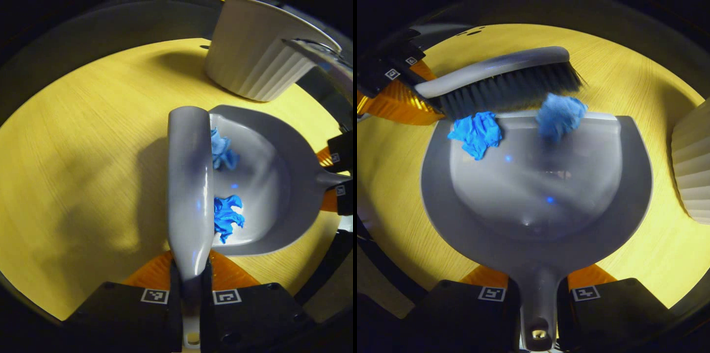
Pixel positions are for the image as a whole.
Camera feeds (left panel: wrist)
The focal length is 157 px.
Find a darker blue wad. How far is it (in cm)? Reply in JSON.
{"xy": [227, 216], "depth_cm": 17.4}
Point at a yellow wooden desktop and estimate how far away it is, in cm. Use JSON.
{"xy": [75, 171], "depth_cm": 17.3}
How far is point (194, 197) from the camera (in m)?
0.105
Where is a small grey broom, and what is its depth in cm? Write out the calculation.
Pixel: (190, 186)
Edges: (167, 203), (212, 202)
Size in pixels = √((212 - 167)² + (203 - 202)²) = 45 px
Real size ≈ 3.1 cm
Depth = focal length × real size / size in pixels = 157 × 3.1 / 45 = 10.8 cm
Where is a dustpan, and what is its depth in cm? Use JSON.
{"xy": [271, 181], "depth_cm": 20.0}
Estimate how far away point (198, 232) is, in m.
0.100
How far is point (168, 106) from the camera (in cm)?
22.3
